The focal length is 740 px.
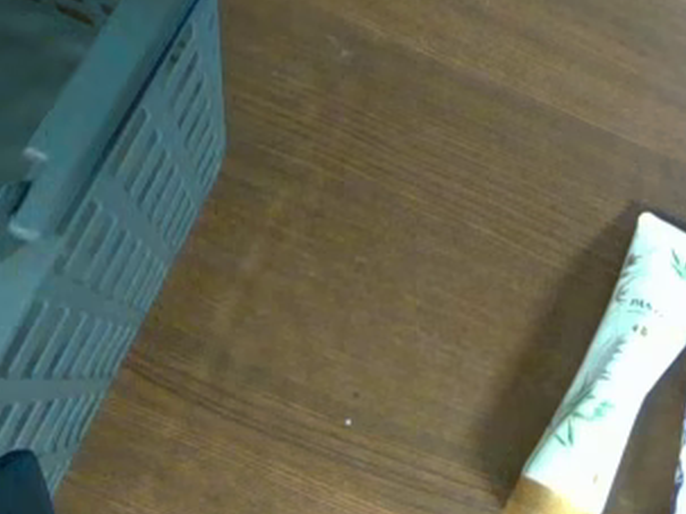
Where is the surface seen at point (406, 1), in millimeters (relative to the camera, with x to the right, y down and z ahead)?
(45, -181, 511)

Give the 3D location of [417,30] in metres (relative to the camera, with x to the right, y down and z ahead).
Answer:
(0.053, -0.159, 0.507)

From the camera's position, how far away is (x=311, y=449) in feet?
1.475

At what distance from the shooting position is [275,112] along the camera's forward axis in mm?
494

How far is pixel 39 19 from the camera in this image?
46.2cm

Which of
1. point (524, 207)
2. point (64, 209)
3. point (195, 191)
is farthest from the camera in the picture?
point (524, 207)

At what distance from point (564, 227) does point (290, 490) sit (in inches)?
9.41

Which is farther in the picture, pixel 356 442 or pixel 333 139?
pixel 333 139

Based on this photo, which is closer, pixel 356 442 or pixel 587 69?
pixel 356 442

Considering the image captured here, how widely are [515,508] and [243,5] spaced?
1.214 feet

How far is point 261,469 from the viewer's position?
0.448 metres

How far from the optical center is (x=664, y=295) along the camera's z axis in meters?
0.434

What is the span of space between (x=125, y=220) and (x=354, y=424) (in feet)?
0.699

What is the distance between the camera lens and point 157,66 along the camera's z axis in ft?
0.643

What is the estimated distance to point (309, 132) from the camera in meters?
0.491

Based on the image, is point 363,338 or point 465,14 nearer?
point 363,338

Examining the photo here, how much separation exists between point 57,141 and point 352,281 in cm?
29.8

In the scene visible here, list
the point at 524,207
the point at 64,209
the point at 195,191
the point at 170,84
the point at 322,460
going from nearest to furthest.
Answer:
the point at 64,209
the point at 170,84
the point at 195,191
the point at 322,460
the point at 524,207

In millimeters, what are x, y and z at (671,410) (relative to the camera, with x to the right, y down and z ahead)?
(209, 98, 452)

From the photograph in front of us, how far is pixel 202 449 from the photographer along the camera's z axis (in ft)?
1.476

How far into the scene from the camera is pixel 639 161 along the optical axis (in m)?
0.486

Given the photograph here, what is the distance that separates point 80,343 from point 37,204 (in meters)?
0.148

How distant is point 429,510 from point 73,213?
322 mm
